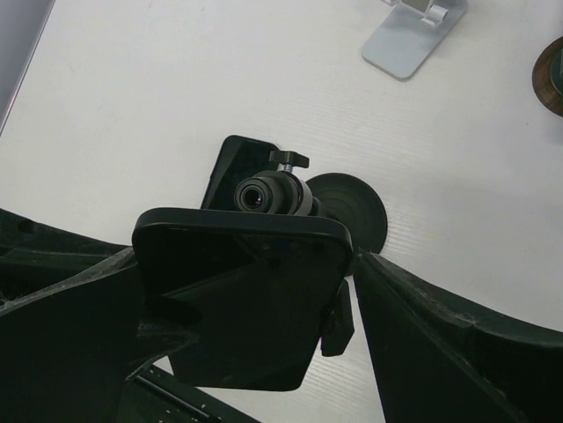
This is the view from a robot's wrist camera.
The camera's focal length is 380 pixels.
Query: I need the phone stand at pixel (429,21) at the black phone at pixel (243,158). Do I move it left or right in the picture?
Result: left
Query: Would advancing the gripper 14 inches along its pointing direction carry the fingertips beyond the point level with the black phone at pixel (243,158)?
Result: yes
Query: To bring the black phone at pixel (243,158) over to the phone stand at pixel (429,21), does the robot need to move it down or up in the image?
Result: up
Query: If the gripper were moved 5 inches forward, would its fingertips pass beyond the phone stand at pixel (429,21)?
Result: no
